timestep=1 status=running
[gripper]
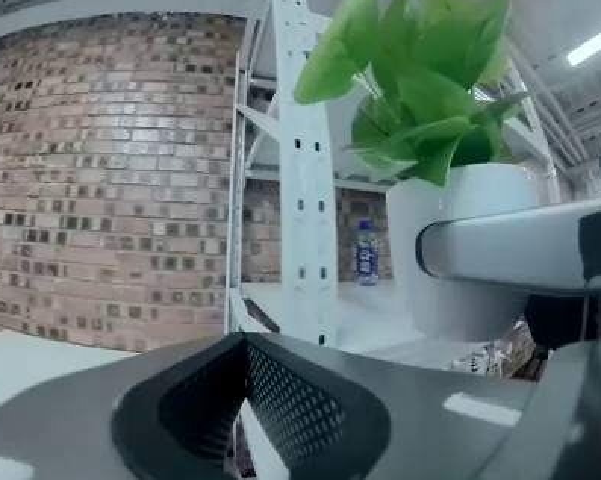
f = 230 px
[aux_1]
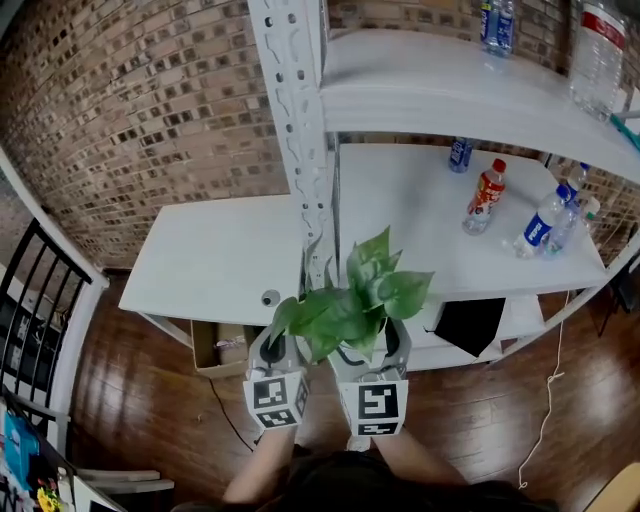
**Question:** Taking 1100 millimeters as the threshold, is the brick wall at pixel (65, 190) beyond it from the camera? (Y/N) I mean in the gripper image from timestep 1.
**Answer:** N

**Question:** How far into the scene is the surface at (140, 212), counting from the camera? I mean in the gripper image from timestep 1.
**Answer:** Approx. 657 millimeters

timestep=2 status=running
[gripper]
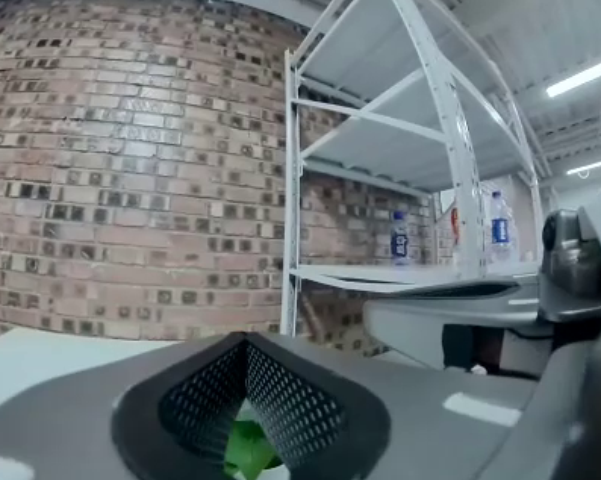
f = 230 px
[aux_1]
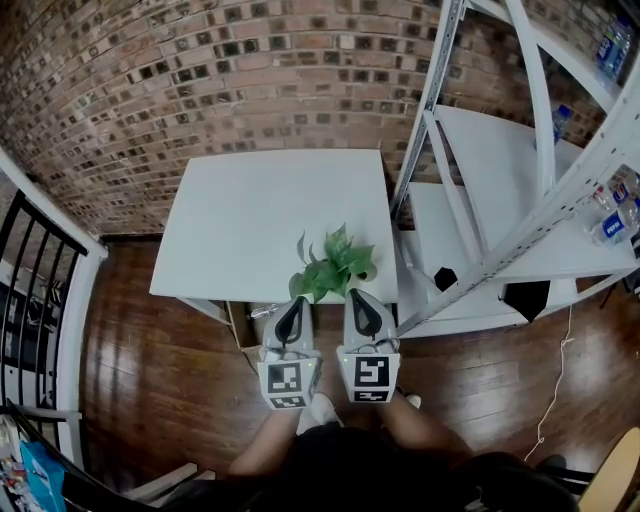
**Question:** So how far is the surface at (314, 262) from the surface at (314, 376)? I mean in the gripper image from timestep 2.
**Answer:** Approx. 846 millimeters

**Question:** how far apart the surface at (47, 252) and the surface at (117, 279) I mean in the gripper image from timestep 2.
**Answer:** Approx. 249 millimeters

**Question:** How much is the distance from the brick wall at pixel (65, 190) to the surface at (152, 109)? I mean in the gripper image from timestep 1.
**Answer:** Approx. 465 millimeters

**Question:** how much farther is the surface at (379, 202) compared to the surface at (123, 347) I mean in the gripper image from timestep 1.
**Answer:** Approx. 452 millimeters

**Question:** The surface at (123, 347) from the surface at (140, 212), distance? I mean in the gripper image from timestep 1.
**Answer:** Approx. 489 millimeters

